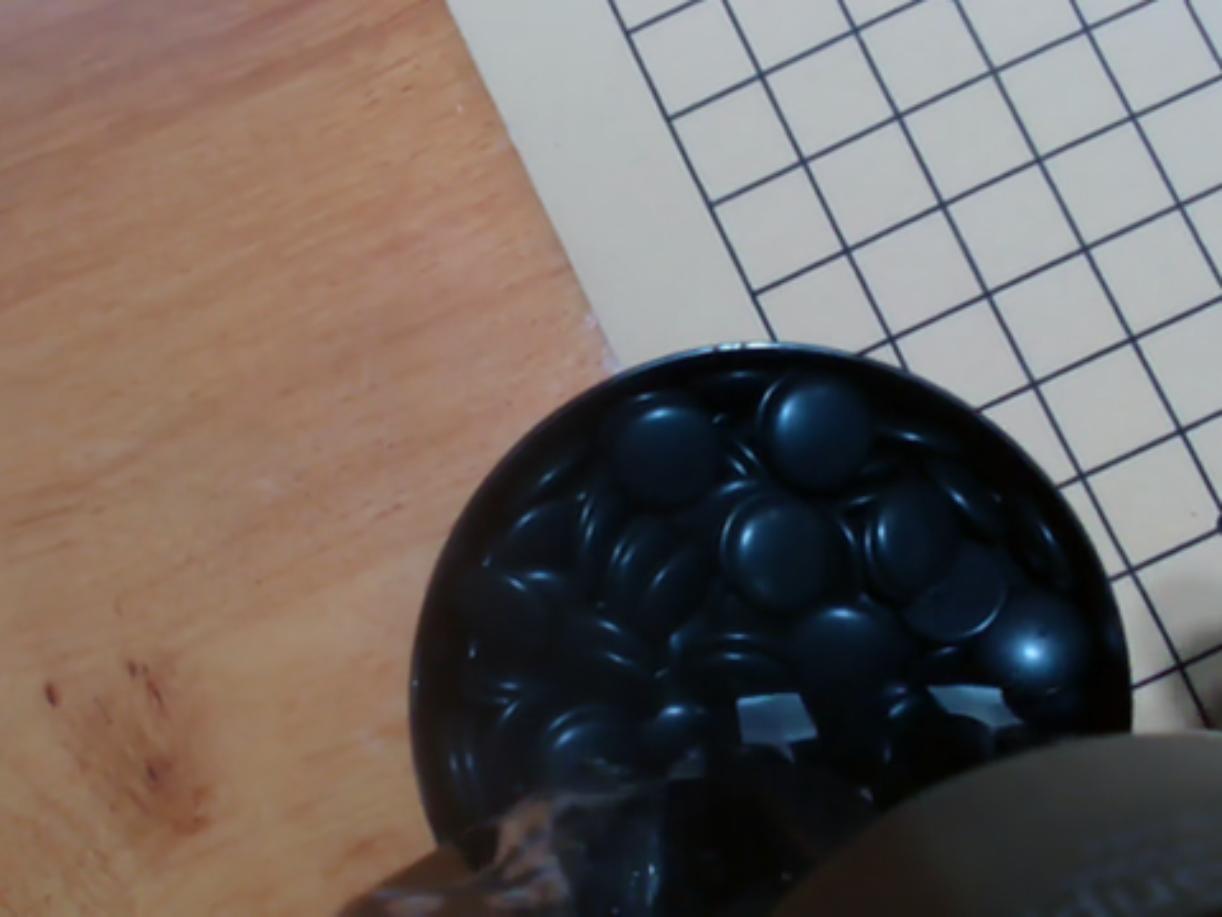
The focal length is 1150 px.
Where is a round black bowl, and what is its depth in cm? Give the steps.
Position in the image: (765, 556)
Edge pixels: (425, 603), (1096, 555)
Size in the image = sqrt((1096 - 425)^2 + (603 - 555)^2) = 673 px
Actual size: about 12.3 cm
Distance = focal length * actual size / size in the image = 1150 * 12.3 / 673 = 21.0 cm
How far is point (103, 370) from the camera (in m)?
0.265
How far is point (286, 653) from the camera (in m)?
0.259
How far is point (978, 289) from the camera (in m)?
0.260
